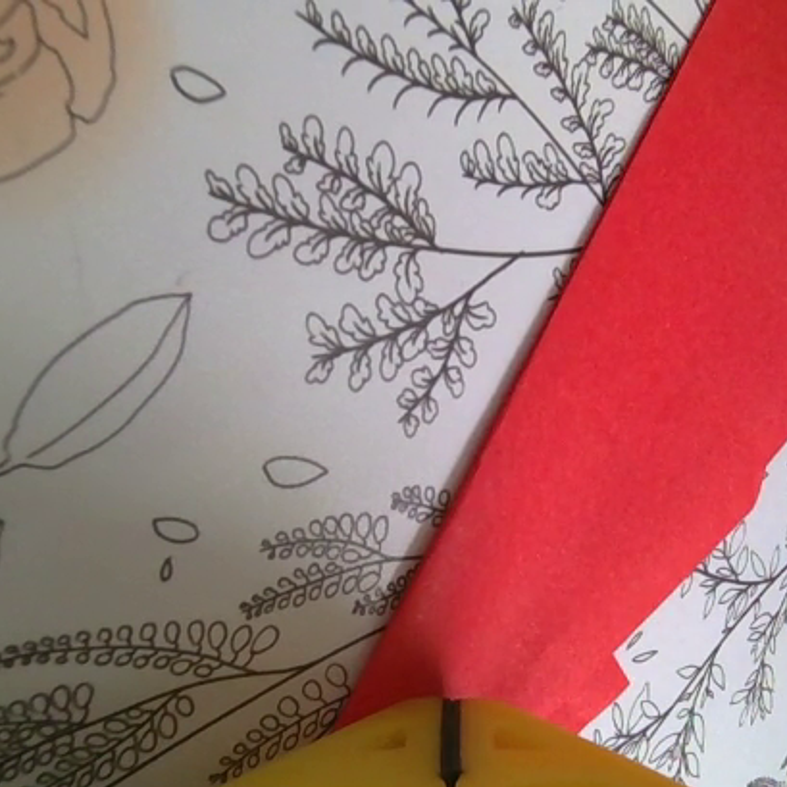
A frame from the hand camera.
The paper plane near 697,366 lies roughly 6.4 cm from the fingertips.
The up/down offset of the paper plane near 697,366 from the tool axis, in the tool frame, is 3.6 cm up.
